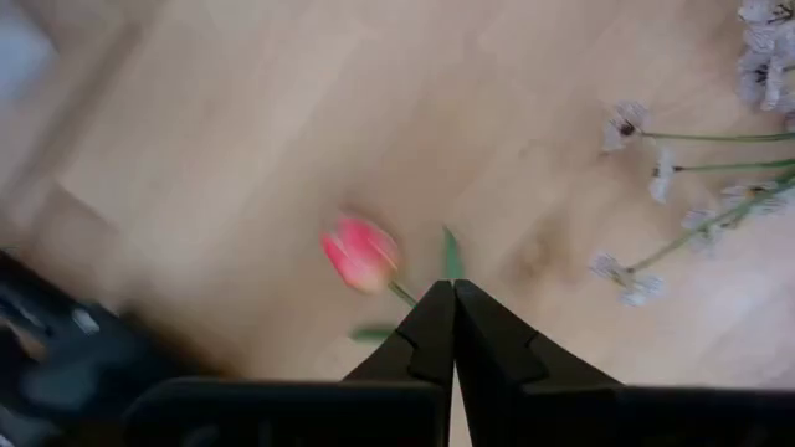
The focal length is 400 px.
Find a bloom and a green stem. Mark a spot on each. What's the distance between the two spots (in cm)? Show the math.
Bloom: pixel (360, 247), depth ≈ 21.3 cm
Green stem: pixel (774, 137), depth ≈ 23.0 cm
Offset in the image plane ≈ 24.5 cm
Depth offset = 23.0 − 21.3 = 1.7 cm
Straight-line distance = √(offset in the image plane² + depth offset²) = √(24.5² + 1.7²) = 24.6 cm
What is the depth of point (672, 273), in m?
0.249
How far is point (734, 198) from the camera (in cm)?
23.9
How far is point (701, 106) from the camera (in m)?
0.227
